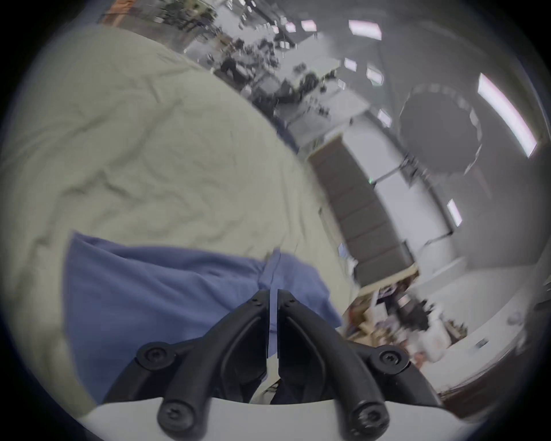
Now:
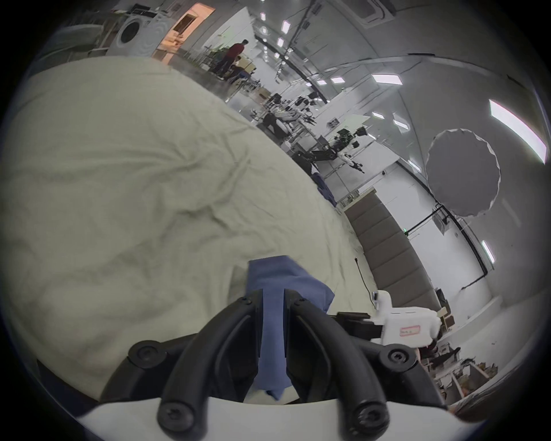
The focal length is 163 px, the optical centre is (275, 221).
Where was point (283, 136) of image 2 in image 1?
[243, 81]
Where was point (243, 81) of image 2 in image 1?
[202, 28]
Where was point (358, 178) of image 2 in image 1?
[324, 124]
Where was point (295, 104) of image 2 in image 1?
[258, 47]
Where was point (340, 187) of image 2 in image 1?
[304, 132]
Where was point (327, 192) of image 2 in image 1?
[288, 136]
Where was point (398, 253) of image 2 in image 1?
[366, 203]
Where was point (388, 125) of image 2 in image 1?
[360, 76]
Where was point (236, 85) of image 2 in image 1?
[193, 33]
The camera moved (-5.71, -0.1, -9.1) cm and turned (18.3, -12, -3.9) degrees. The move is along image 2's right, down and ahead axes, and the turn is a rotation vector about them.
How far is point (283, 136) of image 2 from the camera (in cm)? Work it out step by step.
Same point in image 1: (243, 81)
Lens distortion: too large to triangulate
Estimated depth ≈ 387.7 cm
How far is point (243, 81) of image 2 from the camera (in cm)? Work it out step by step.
Same point in image 1: (202, 28)
Lens distortion: too large to triangulate
Estimated depth ≈ 449.1 cm
